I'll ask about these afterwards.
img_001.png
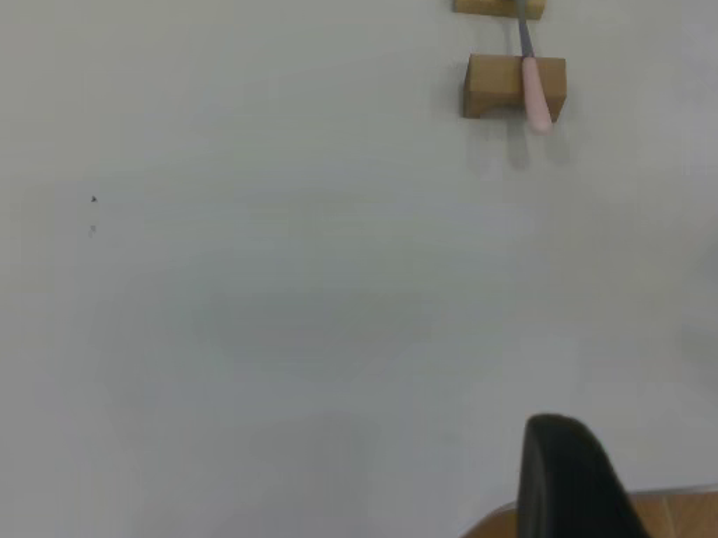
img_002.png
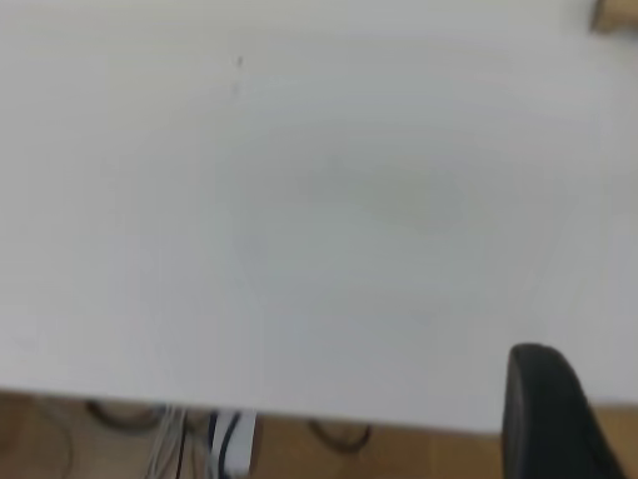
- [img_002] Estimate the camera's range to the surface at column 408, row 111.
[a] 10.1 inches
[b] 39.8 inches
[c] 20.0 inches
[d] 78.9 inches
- [c] 20.0 inches
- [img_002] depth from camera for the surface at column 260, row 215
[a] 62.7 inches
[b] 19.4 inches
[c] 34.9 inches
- [b] 19.4 inches
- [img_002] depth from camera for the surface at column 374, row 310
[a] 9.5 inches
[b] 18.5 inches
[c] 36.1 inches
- [b] 18.5 inches
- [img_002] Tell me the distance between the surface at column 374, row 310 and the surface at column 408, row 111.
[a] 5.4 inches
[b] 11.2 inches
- [a] 5.4 inches
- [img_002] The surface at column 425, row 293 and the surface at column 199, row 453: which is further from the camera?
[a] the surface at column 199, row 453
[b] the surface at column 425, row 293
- [a] the surface at column 199, row 453
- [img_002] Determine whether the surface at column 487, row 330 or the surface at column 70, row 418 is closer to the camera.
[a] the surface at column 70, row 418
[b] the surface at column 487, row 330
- [b] the surface at column 487, row 330
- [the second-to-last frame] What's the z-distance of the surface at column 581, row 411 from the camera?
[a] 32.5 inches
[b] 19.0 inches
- [b] 19.0 inches
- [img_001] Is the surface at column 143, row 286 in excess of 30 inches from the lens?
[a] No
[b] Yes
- [a] No
